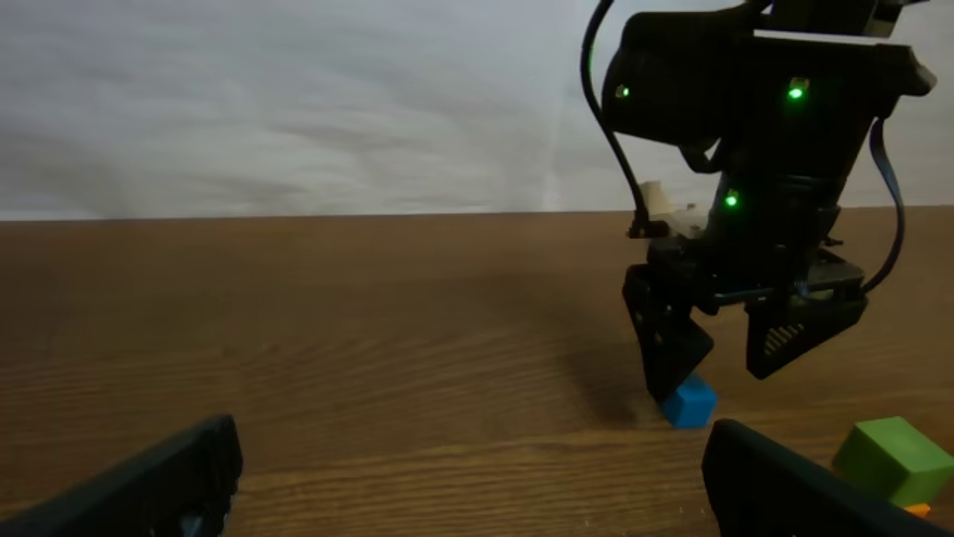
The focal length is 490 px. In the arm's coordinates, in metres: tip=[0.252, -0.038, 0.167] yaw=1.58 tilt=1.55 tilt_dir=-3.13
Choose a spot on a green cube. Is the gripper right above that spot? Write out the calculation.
Green cube: pixel (892, 457)
Going straight down, the gripper lands: below the picture
Offset right in the picture ≈ 0.196 m
Offset up in the picture ≈ 0.099 m
Picture right, in the arm's axes = (cos(yaw), sin(yaw)) = (cos(1.58), sin(1.58)) = (-0.009, 1.000)
Picture up, in the arm's axes = (-sin(yaw), cos(yaw)) = (-1.000, -0.009)
Move = offset right * picture right + offset up * picture up = 0.196 * (-0.009, 1.000) + 0.099 * (-1.000, -0.009) = (-0.101, 0.195) m
Target = tip + move = (0.252, -0.038) + (-0.101, 0.195) = (0.151, 0.157) m
Length of the move = sqrt((-0.101)^2 + 0.195^2) = 0.220 m
Lined up (within 0.02 m)? 0.220 >= 0.02, so no
